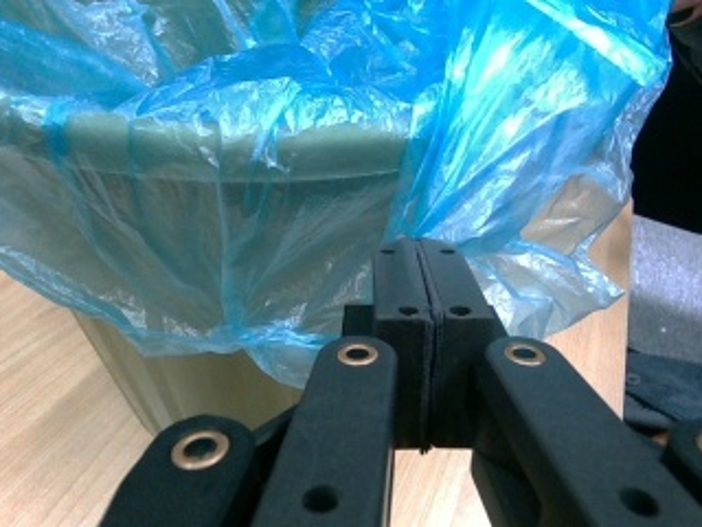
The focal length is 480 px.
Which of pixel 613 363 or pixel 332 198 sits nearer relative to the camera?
pixel 332 198

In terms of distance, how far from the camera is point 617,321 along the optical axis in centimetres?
34.7

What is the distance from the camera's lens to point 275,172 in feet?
0.29

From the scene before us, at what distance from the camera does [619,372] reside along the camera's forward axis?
0.31m

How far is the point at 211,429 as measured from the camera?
0.06 metres

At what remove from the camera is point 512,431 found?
62 millimetres

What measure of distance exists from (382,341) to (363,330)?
0.02 metres

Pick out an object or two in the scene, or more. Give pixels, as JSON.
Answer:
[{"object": "blue bag", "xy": [516, 141]}]

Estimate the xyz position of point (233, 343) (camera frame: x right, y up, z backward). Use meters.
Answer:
(-0.031, -0.021, -0.128)

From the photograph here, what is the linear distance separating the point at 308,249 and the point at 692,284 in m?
1.55

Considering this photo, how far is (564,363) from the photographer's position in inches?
2.74

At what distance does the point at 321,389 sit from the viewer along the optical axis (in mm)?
65

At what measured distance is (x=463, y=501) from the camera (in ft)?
0.79

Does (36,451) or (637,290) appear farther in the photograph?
(637,290)

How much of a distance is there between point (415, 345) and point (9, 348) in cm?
29.7

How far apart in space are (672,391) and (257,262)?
0.35m

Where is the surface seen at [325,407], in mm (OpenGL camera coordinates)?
(-3, -19, -62)

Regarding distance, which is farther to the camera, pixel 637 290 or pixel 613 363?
pixel 637 290
